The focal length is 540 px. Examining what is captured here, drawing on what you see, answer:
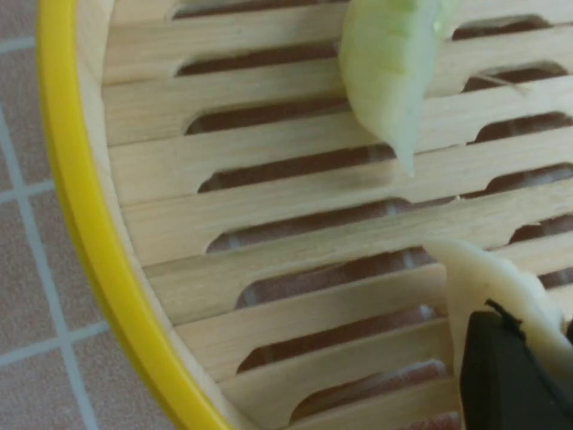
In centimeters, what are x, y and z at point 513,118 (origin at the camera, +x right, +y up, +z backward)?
(6.1, 2.6, -14.3)

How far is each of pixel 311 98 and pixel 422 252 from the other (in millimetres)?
48

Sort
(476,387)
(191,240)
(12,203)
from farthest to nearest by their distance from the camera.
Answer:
(12,203) → (191,240) → (476,387)

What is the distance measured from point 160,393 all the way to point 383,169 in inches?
2.91

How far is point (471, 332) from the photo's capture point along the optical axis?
0.108 meters

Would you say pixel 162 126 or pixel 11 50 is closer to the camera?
pixel 162 126

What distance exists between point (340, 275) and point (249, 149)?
37 millimetres

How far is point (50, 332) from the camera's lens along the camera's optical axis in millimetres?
146

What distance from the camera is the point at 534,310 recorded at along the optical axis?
4.17 inches

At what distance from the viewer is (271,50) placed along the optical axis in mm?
135

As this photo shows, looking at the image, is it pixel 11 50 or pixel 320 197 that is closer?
pixel 320 197

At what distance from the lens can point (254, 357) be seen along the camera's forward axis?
122 millimetres

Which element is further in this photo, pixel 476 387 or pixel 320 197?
pixel 320 197

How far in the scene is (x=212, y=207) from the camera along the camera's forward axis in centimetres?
12.6

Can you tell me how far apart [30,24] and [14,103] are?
0.075 ft

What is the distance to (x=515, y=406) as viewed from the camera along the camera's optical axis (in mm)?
81

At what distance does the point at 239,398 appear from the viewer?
120 mm

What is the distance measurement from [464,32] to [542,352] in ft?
0.287

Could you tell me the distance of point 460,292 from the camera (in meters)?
0.119

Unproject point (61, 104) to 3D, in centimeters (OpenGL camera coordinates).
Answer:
(-3.8, 1.8, -9.4)

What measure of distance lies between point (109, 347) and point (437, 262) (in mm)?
90

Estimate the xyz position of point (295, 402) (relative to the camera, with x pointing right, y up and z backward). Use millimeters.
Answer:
(2, -42, -122)

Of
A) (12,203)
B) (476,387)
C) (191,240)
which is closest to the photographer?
(476,387)
